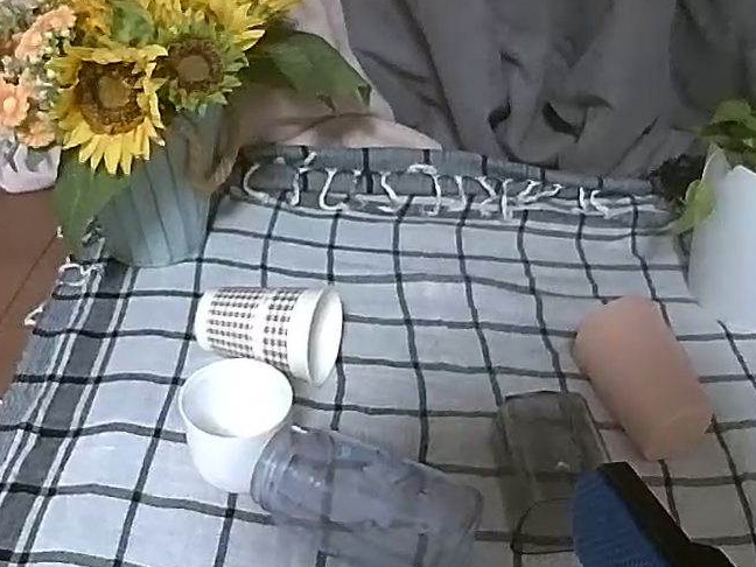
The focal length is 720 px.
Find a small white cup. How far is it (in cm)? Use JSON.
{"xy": [238, 401], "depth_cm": 44.8}
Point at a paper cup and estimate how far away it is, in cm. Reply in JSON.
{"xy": [289, 328], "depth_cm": 49.7}
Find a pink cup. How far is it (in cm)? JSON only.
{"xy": [627, 349], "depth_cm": 46.9}
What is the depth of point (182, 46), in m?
0.495
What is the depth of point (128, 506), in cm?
43.8
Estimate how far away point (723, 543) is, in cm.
38.7
